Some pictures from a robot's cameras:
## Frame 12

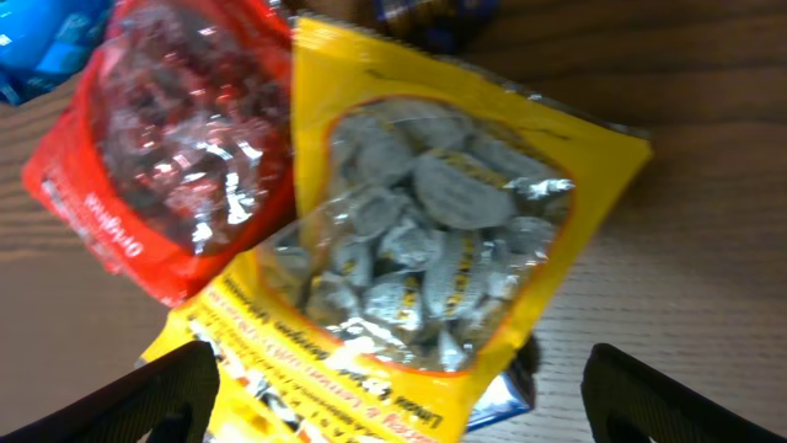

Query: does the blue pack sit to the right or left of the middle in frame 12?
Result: left
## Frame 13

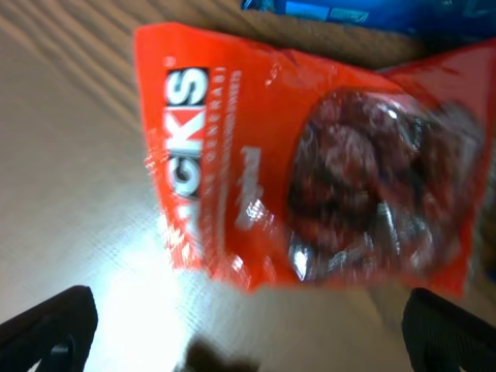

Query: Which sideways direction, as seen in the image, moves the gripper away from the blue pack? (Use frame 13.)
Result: left
